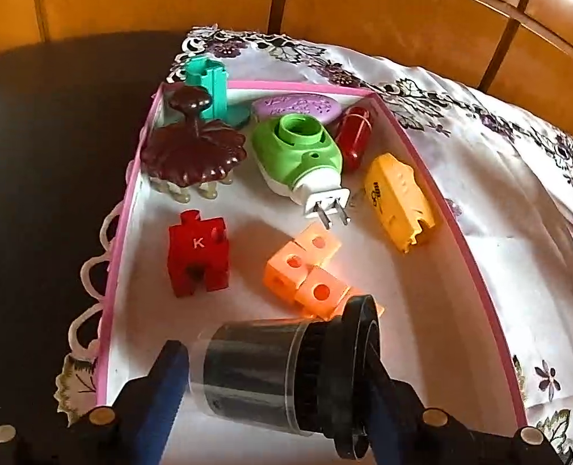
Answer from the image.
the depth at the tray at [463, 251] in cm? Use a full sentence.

In this image, the depth of the tray at [463, 251] is roughly 18.9 centimeters.

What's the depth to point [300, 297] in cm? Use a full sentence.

The estimated depth of point [300, 297] from the camera is 16.2 centimeters.

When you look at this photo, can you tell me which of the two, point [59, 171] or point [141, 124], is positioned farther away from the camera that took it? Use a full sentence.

Out of point [59, 171] and point [141, 124], the one further from the camera is point [141, 124].

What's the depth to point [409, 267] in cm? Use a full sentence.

Along the camera's viewing axis, point [409, 267] is 20.7 centimeters out.

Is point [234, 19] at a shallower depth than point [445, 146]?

No.

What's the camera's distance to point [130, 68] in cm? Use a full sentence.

The camera sees point [130, 68] at a depth of 33.6 centimeters.

